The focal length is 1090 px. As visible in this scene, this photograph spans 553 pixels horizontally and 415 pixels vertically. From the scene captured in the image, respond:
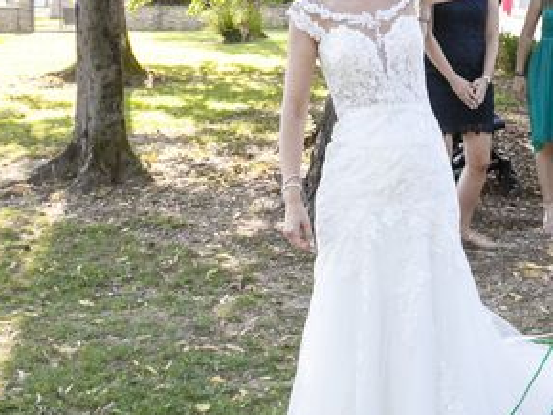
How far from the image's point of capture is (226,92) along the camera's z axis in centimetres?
1714

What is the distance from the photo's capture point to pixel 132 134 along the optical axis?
12.7 meters

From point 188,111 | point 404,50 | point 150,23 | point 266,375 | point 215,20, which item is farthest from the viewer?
point 150,23

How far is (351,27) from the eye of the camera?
377cm

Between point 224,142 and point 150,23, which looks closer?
point 224,142

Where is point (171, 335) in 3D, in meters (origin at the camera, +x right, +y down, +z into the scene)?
(-0.54, 0.66, 5.82)

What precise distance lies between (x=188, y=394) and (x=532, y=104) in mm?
3728

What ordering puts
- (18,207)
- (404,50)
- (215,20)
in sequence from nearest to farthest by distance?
(404,50) < (18,207) < (215,20)

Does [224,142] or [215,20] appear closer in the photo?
[224,142]

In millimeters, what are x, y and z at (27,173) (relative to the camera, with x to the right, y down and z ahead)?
(-2328, -334, 10494)

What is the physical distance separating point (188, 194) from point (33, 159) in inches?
96.1

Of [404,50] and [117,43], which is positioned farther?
[117,43]

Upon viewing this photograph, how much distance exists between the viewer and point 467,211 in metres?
7.04

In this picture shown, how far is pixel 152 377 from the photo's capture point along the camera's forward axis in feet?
17.0

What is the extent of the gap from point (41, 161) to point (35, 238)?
304 centimetres

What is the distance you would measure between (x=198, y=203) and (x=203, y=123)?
186 inches

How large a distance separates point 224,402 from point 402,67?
1.82 m

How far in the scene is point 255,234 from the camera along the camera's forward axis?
26.2 feet

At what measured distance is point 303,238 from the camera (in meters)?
3.80

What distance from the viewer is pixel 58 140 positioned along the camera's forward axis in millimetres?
12311

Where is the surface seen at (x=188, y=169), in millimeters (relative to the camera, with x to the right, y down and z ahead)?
(-841, -374, 10605)

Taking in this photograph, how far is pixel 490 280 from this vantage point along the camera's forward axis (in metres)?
6.51

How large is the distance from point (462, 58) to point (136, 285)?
2494 mm
